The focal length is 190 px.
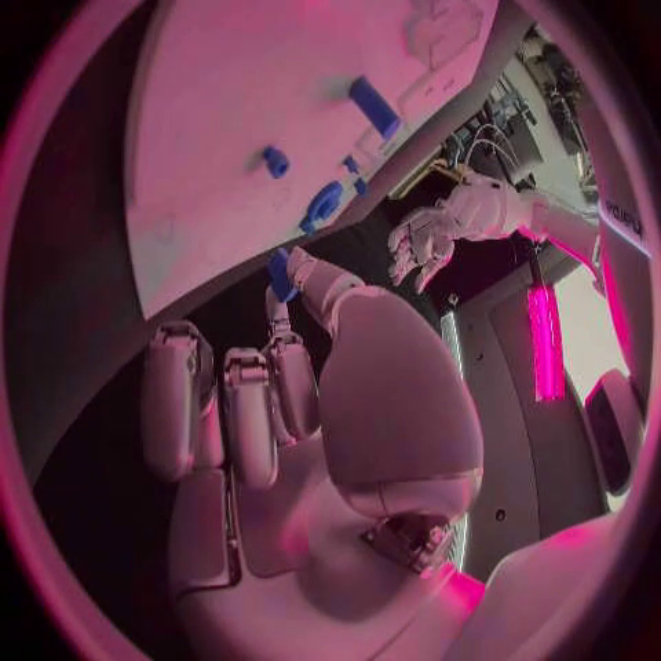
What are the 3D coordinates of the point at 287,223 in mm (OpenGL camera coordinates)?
(-52, 116, -235)

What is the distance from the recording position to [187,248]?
11.5 centimetres

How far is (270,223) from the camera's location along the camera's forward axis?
199 millimetres

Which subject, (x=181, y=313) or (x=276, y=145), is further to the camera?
(x=181, y=313)

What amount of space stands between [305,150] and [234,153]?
69mm

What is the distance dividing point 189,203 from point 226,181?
0.081ft

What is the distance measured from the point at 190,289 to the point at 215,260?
37 mm

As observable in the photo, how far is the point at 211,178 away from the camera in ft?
0.255

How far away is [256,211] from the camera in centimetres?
15.6

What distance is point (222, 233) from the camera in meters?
0.139

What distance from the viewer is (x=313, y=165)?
15.6 centimetres

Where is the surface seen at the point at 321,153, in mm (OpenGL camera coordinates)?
(-4, 133, -145)

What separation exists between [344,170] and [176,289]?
234 mm

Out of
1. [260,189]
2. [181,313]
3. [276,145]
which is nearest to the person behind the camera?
[276,145]

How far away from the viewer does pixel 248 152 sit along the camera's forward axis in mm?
82

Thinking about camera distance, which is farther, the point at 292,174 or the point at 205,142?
the point at 292,174

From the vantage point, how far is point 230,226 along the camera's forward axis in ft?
0.464

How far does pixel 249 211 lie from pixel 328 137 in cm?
8.6

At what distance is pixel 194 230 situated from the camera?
10.7 centimetres

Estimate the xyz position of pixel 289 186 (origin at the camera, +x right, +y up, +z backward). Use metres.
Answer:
(-0.035, 0.113, -0.160)

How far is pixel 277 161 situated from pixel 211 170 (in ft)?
0.123

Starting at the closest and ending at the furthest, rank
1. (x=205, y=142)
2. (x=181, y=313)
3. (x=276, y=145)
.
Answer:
1. (x=205, y=142)
2. (x=276, y=145)
3. (x=181, y=313)
